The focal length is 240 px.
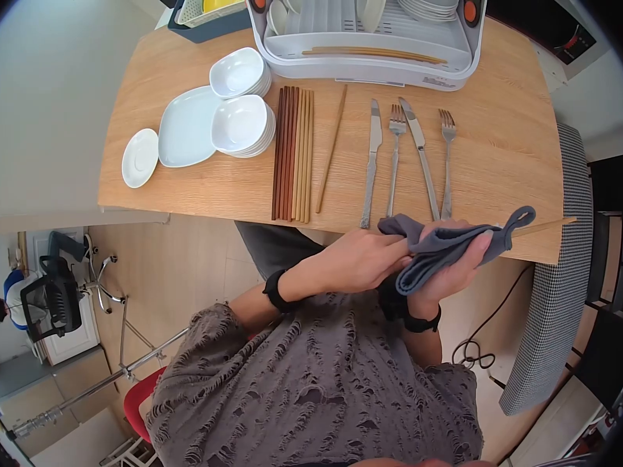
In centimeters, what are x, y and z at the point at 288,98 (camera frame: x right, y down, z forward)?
(-4.0, -25.0, 39.0)

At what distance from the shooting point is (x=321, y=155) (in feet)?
1.269

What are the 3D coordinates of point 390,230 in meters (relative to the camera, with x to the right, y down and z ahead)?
(0.106, -0.005, 0.309)

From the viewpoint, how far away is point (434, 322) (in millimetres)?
300

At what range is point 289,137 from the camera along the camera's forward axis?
39.2 cm

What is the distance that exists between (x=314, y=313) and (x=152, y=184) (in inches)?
17.78

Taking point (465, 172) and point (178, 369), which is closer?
point (178, 369)

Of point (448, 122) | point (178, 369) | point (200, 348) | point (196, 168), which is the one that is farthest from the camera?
point (196, 168)

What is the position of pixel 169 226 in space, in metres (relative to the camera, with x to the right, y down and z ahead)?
(-0.915, -0.050, 1.351)

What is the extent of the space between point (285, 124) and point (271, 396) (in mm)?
406

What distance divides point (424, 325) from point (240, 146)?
1.286 ft

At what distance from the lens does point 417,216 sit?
1.180 feet

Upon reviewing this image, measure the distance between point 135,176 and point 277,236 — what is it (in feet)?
1.340

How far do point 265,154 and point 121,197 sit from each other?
1.424ft

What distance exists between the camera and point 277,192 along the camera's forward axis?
0.395 m

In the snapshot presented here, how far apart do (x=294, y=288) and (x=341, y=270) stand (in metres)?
0.072

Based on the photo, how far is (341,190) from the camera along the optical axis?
0.383 m

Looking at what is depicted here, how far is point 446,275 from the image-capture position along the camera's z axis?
22.9 cm

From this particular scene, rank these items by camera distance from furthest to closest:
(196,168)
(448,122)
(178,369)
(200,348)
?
(196,168) → (448,122) → (200,348) → (178,369)

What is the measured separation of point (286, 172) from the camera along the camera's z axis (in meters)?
0.392

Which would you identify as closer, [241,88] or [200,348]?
[200,348]

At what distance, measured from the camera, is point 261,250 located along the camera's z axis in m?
0.658
